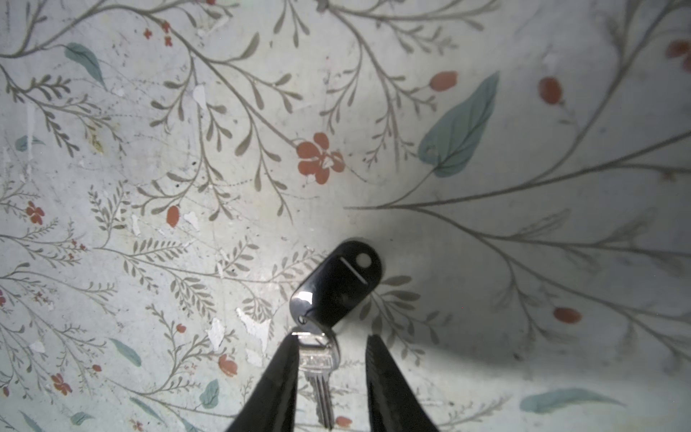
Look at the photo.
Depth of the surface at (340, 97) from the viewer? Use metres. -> 0.089 m
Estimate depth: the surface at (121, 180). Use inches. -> 4.8 in
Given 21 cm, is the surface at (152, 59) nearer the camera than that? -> yes
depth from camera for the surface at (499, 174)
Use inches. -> 3.2 in
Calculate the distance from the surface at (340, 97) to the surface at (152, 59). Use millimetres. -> 85 mm
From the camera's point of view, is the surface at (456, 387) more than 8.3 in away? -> no
